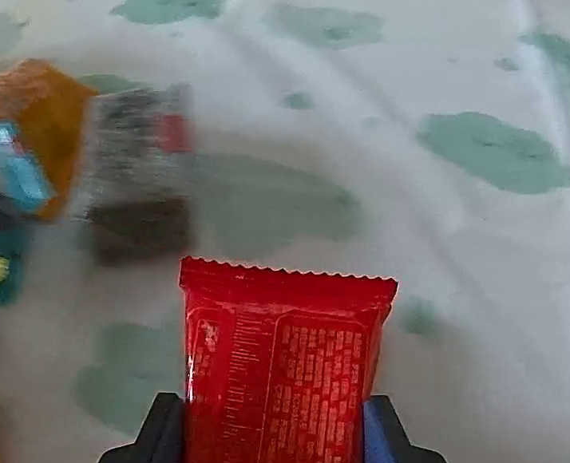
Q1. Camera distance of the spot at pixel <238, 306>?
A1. Roughly 132 mm.

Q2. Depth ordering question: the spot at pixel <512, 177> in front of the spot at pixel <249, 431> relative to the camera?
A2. Nope.

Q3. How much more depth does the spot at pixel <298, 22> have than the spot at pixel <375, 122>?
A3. Roughly 46 mm.

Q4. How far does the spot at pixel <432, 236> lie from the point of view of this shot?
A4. Roughly 167 mm.

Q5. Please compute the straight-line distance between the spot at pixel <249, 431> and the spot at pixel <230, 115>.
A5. Roughly 134 mm.

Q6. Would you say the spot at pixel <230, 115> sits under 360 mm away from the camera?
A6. Yep.

